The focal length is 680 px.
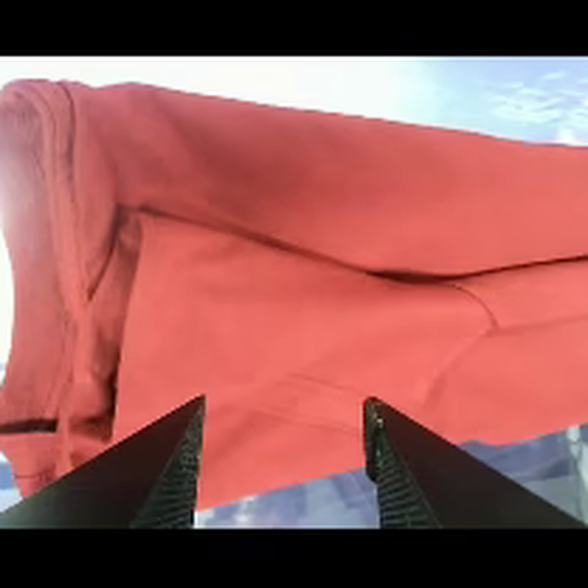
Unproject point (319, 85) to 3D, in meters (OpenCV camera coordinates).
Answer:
(0.011, -0.093, 0.304)

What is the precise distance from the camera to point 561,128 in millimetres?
351

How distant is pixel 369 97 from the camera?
1.031 feet

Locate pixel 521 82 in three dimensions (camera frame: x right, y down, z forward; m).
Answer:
(0.112, -0.104, 0.336)

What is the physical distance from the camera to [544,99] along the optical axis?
0.343 m

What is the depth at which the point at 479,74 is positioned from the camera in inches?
12.88

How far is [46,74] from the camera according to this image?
268 millimetres

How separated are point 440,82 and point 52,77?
17.5 centimetres

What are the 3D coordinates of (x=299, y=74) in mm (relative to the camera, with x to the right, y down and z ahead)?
(2, -97, 300)

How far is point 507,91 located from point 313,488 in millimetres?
237

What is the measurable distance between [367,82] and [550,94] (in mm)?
100

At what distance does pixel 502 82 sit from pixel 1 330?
26.4cm

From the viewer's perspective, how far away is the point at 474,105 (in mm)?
332

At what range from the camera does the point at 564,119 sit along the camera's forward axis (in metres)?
0.350

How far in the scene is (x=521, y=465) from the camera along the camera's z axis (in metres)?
0.439

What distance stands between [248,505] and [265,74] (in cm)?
22.8

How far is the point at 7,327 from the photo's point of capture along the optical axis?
0.303 m

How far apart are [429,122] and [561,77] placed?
0.073 m
